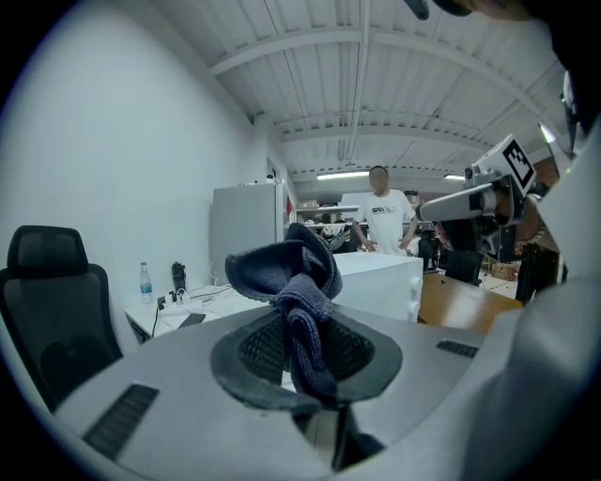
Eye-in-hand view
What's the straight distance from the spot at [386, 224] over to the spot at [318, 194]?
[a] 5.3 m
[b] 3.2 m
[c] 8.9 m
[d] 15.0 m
[b] 3.2 m
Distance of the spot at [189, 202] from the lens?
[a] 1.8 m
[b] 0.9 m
[b] 0.9 m
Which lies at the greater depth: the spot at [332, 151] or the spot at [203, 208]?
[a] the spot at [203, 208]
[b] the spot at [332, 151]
[b] the spot at [332, 151]
